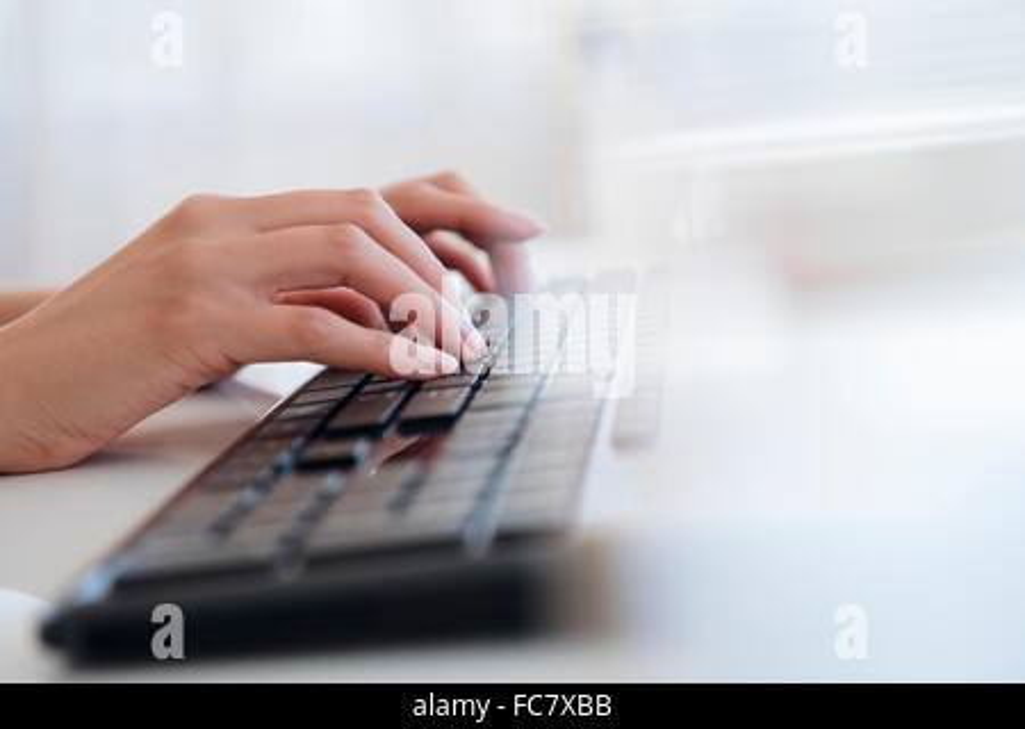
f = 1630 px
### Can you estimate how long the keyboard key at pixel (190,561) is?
I make the keyboard key at pixel (190,561) about 4.2 centimeters.

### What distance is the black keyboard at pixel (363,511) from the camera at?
Roughly 45.4 centimeters.

